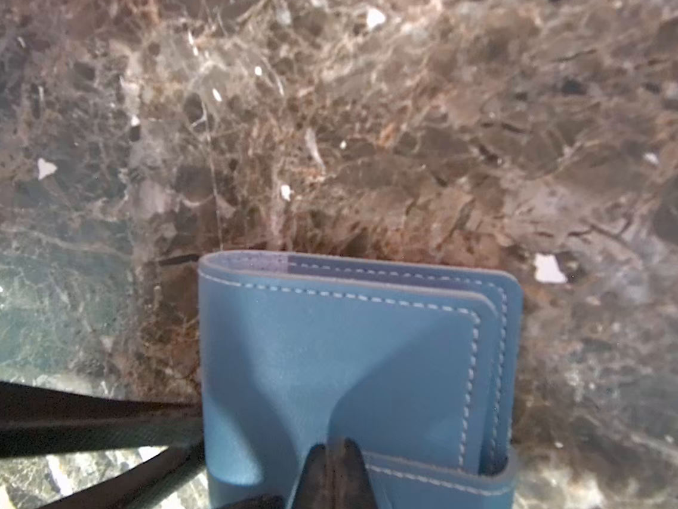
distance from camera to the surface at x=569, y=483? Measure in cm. 10.6 centimetres.
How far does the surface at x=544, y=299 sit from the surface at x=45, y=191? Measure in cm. 15.1 centimetres.
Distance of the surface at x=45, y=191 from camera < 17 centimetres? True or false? True.
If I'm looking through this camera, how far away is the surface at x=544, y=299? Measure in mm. 97 millimetres.
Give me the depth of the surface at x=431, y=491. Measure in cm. 9.4 centimetres.
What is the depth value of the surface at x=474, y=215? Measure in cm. 9.7 centimetres.
